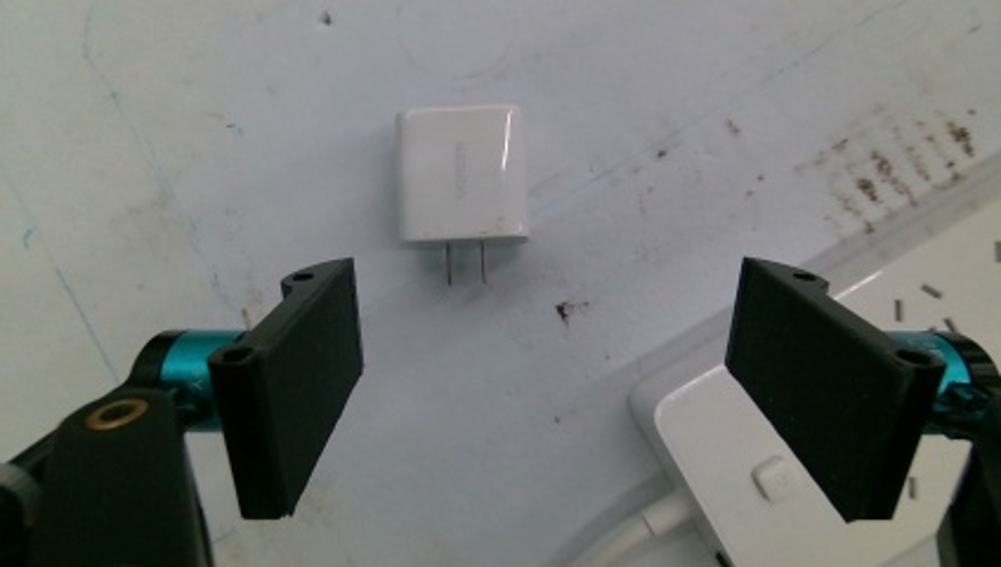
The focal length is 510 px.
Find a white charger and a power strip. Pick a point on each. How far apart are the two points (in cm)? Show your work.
White charger: pixel (463, 206), depth ~ 18.0 cm
Power strip: pixel (770, 523), depth ~ 17.2 cm
Difference in the image plane ~ 15.0 cm
Depth difference = 18.0 - 17.2 = 0.8 cm
Distance = sqrt(difference in the image plane**2 + depth difference**2) = sqrt(15.0**2 + 0.8**2) = 15.0 cm
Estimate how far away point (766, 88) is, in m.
0.212
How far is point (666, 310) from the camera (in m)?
0.205
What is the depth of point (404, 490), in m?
0.200
